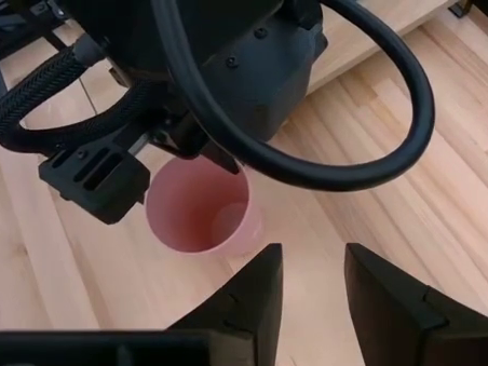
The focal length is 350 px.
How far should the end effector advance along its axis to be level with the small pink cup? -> 21 cm
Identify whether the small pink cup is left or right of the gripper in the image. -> Left
